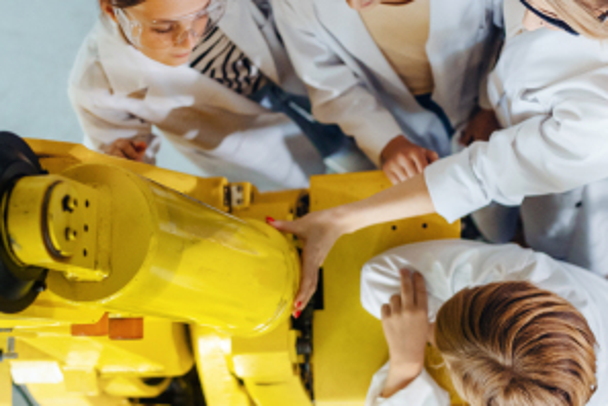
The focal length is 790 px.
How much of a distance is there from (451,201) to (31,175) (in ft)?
2.79

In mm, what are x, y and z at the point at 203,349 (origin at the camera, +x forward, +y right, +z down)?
(1524, -194, 281)

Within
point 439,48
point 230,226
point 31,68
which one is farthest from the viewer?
point 31,68

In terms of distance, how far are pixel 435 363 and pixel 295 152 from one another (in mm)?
888

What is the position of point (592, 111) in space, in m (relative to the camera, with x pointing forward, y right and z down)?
(1.38, 0.50, -0.16)

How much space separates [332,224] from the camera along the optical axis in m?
1.51

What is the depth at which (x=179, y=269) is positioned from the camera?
3.43 feet

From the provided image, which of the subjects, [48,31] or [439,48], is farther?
[48,31]

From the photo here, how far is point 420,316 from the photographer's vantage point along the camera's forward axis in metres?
1.45

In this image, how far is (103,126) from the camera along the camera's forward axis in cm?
200

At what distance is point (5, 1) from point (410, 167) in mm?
1946

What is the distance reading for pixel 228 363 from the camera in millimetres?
1528

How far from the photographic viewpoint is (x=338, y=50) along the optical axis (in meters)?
1.84

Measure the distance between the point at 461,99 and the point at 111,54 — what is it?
2.84 ft

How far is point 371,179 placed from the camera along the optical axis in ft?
5.32

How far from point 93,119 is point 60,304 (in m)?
1.06

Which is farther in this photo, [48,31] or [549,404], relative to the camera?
[48,31]

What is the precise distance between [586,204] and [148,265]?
1347mm

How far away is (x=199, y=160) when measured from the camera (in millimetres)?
2308

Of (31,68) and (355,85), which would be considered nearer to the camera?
(355,85)

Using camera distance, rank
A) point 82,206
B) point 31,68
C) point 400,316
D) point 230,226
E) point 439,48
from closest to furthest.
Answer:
point 82,206 → point 230,226 → point 400,316 → point 439,48 → point 31,68

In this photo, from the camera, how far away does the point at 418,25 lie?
1.70 meters

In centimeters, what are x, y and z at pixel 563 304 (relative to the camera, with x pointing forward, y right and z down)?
(139, 45, 17)
